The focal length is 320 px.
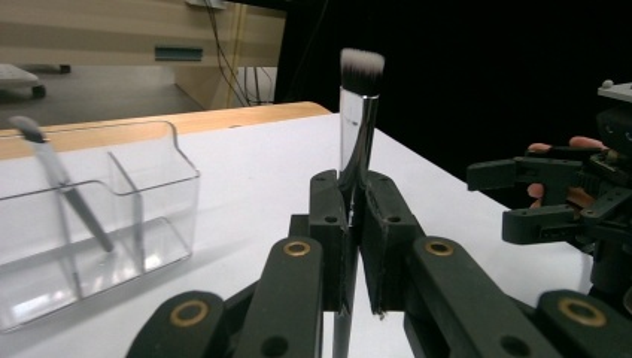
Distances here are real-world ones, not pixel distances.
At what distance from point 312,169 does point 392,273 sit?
1.229ft

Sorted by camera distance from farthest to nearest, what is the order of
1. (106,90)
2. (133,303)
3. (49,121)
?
(106,90) → (49,121) → (133,303)

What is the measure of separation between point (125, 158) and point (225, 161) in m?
0.169

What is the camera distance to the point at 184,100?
6.126 feet

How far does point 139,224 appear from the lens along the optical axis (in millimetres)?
220

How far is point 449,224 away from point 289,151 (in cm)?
24.2

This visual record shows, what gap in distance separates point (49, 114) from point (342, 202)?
180.0 centimetres

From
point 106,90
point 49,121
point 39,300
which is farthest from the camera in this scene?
point 106,90

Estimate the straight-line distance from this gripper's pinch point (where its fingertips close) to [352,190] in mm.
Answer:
21

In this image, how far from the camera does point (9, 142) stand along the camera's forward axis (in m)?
0.192

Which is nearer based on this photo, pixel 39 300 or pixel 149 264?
pixel 39 300

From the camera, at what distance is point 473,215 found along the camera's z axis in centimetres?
46.3

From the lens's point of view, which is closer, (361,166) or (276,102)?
(361,166)

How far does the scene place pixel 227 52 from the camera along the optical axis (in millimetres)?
1594

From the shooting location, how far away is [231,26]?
1525 mm

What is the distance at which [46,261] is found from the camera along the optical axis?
0.620ft

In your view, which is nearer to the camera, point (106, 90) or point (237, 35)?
point (237, 35)

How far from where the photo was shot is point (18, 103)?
55.64 inches

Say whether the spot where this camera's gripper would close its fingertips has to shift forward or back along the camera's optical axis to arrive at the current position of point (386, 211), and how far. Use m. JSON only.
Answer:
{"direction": "back", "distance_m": 0.029}

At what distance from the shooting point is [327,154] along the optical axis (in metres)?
0.501

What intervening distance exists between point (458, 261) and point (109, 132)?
0.806 feet

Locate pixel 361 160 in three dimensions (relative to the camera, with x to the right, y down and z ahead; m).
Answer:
(0.012, -0.005, 0.088)

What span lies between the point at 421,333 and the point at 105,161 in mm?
245

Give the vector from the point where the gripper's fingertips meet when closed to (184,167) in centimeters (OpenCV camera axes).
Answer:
(-11.0, -1.6, 13.2)

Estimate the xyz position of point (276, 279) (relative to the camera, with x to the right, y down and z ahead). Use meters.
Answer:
(-0.008, 0.019, 0.062)

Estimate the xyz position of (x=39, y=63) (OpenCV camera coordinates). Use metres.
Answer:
(-0.962, -0.400, 1.114)

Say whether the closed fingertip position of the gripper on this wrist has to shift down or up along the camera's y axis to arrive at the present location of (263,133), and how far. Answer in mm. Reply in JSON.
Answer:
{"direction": "up", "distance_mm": 77}
